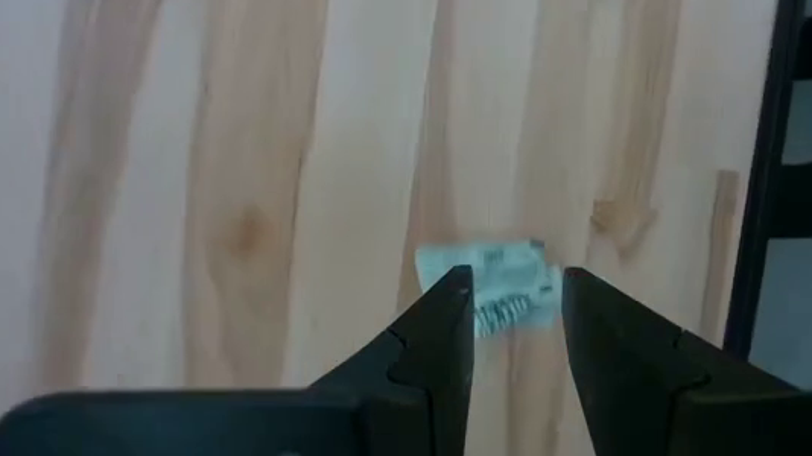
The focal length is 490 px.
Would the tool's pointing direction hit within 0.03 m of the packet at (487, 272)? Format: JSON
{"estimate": false}
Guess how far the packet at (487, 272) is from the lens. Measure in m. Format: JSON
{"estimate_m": 0.221}
